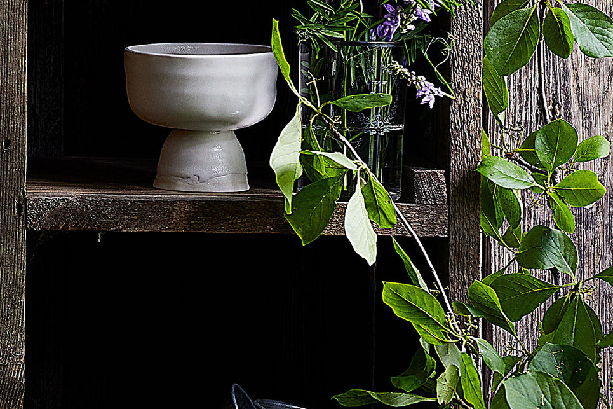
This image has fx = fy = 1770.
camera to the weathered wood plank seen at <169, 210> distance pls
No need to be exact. About 4ft.
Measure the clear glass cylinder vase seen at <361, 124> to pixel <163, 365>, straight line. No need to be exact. About 1ft.
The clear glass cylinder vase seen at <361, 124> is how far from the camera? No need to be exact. About 4ft.
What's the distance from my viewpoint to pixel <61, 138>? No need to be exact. About 4ft.
